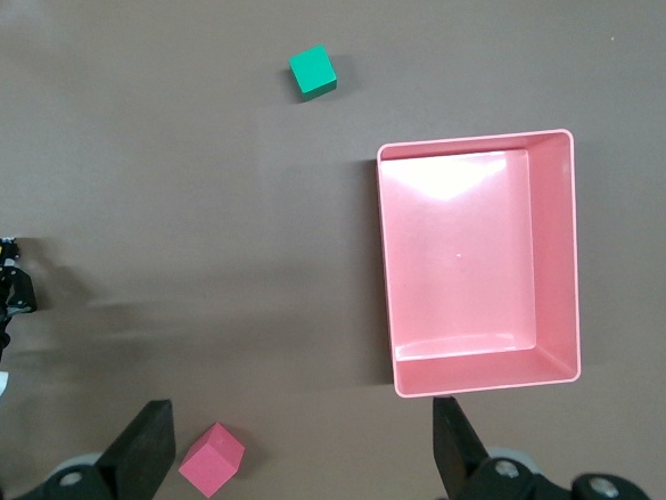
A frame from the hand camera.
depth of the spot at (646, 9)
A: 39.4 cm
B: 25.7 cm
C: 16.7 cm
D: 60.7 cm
D
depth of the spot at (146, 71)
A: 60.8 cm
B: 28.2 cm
A
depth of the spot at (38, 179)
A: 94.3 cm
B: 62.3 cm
B
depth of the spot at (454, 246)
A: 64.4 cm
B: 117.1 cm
A
